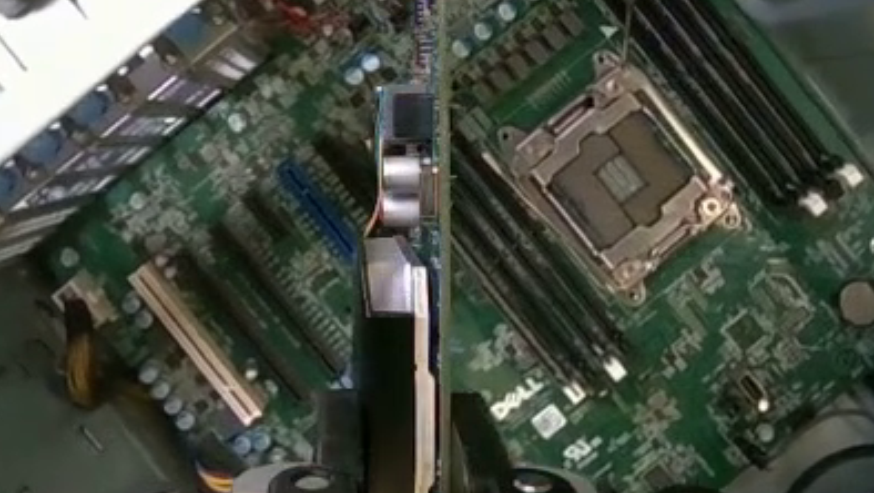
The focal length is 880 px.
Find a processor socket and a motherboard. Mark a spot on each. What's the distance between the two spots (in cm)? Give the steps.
Processor socket: at (613, 172), depth ≈ 39.7 cm
Motherboard: at (682, 272), depth ≈ 39.8 cm
Offset in the image plane ≈ 5.6 cm
Depth offset = 39.8 − 39.7 = 0.1 cm
Straight-line distance = √(offset in the image plane² + depth offset²) = √(5.6² + 0.1²) = 5.6 cm
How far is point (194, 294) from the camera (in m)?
0.401
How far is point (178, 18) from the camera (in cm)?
25.4
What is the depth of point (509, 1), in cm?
39.7
